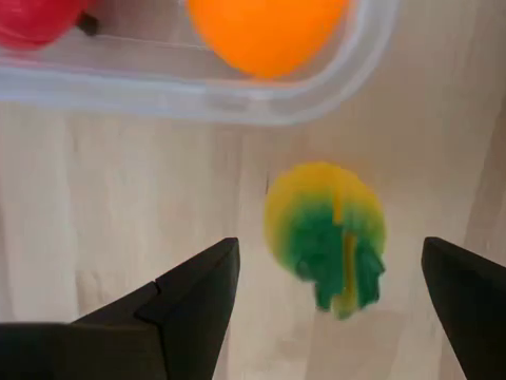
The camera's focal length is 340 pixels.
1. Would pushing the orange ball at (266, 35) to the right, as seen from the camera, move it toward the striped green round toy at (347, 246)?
yes
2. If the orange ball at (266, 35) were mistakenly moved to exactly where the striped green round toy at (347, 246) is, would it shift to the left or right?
right
